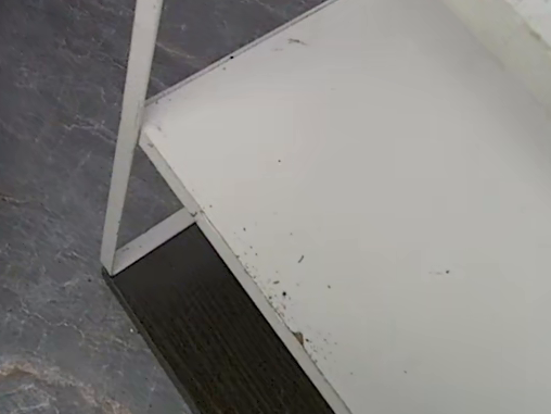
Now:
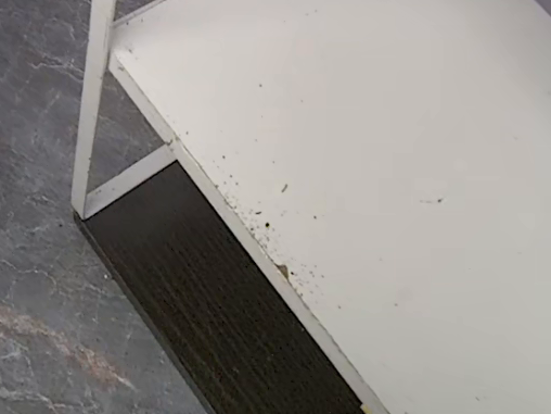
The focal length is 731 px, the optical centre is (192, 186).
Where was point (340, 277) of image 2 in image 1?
[351, 345]
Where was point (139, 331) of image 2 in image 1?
[162, 384]
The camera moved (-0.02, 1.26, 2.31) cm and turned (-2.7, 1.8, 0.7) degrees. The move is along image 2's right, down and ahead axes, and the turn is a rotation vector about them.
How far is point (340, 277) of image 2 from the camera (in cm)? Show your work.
In image 1: (351, 345)
Lens distortion: small, but non-square pixels can throw off triangulation
Depth by eye ~ 27.4 cm
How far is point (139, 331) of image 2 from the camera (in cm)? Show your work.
In image 1: (162, 384)
Lens distortion: small, but non-square pixels can throw off triangulation
Depth by eye ~ 43.0 cm
